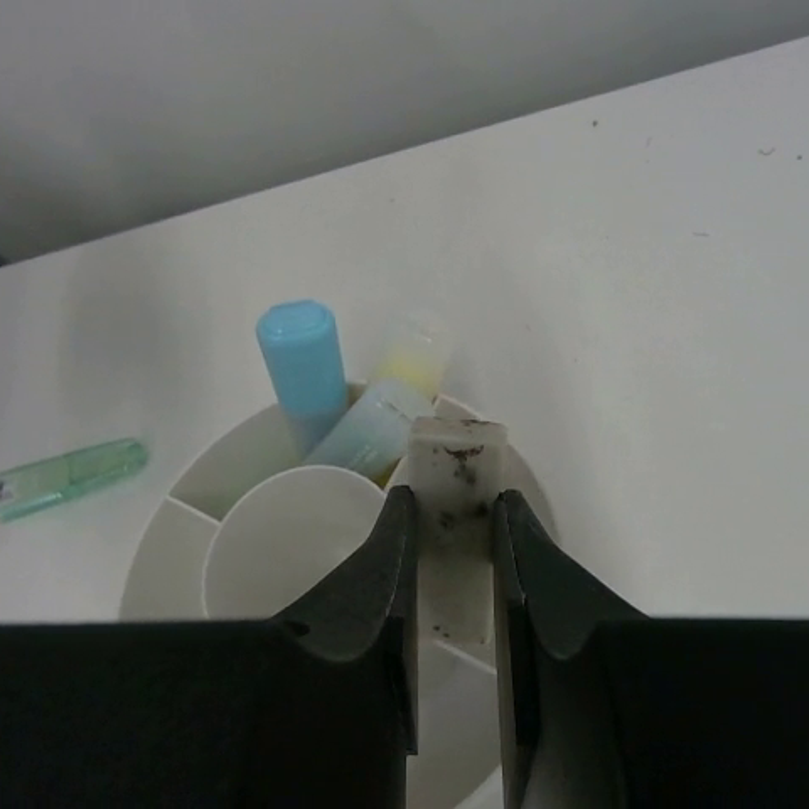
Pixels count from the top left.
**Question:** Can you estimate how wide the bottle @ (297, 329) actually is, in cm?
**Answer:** Somewhere near 2.3cm.

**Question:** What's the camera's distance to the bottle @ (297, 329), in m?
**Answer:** About 0.198m from the camera.

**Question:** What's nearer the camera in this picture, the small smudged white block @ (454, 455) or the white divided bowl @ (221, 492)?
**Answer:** The small smudged white block is closest.

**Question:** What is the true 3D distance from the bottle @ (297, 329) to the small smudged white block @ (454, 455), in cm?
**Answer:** Somewhere around 8.5cm.

